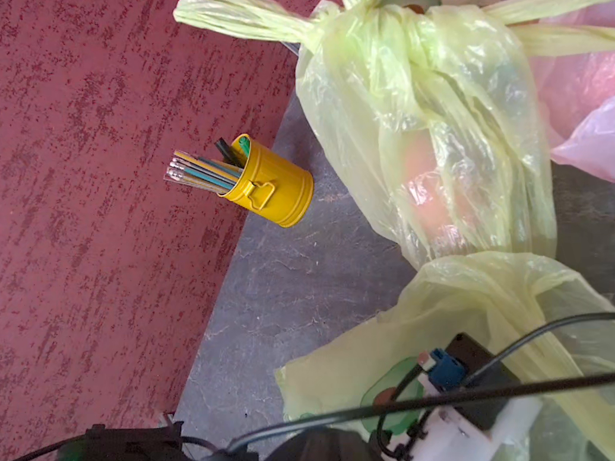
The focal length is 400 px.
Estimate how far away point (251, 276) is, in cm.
65.8
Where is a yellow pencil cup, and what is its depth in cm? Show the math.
Pixel: (272, 190)
Opposite edges: (252, 211), (279, 156)
Span in the image = sqrt((279 - 252)**2 + (211 - 156)**2) = 61 px
Real span ~ 8.3 cm
Distance from the camera = focal length * real span / span in the image = 400 * 8.3 / 61 = 54.4 cm
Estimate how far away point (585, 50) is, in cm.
22.0
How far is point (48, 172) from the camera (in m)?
0.599
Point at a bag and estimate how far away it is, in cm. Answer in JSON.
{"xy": [414, 88], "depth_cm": 23.5}
